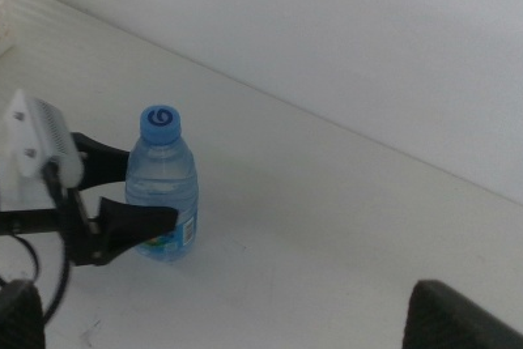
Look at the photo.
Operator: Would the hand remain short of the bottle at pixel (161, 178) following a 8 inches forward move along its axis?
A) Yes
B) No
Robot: A
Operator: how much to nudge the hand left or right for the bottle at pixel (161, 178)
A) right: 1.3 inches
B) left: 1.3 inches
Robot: B
